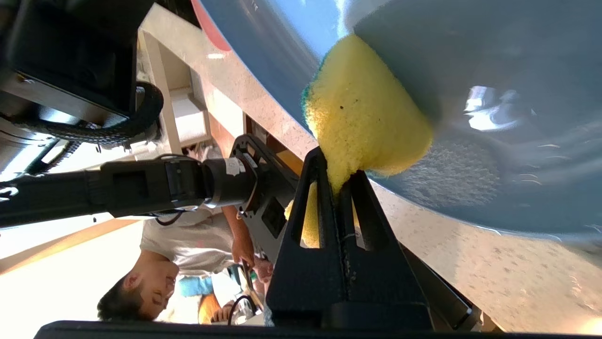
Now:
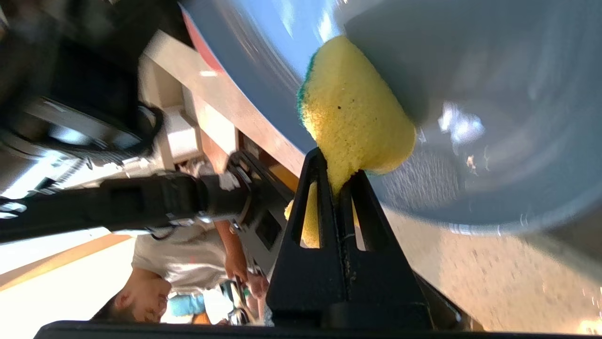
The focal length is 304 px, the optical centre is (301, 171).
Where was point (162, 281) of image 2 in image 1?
[170, 264]
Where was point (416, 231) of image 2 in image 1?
[432, 225]
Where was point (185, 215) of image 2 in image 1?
[190, 201]
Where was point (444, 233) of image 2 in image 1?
[463, 228]
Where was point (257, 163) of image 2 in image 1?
[264, 148]
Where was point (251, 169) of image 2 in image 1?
[258, 154]
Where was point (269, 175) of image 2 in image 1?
[276, 161]
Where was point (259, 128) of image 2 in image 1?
[268, 113]
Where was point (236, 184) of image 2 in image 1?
[242, 170]
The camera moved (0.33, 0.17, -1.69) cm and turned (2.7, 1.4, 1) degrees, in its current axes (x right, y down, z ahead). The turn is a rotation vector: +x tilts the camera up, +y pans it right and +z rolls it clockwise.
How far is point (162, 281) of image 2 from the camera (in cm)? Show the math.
In image 1: (170, 264)
Lens distortion: small
Without the rotation = (170, 264) rotated by (-2.7, -1.4, -1) degrees = (161, 283)
Disparity in y = 283 - 281 = 2 px, too small to triangulate
Depth ≈ 117.2 cm
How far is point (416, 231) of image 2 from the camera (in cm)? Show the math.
In image 1: (432, 225)
Lens distortion: small
Without the rotation = (432, 225) rotated by (-2.7, -1.4, -1) degrees = (425, 237)
Disparity in x = 425 - 416 = 9 px, too small to triangulate
Depth ≈ 28.8 cm
